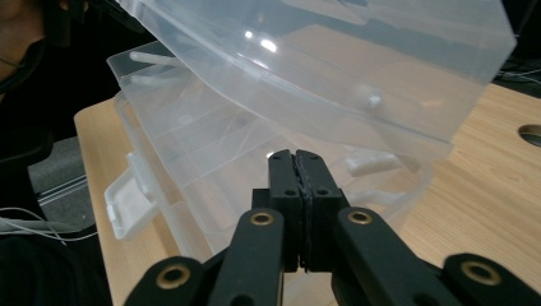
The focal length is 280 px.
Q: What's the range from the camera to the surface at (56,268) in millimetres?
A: 293mm
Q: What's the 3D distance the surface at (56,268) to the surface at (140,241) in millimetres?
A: 90mm
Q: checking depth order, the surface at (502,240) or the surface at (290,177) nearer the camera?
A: The surface at (290,177)
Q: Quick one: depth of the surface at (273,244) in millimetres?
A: 61mm
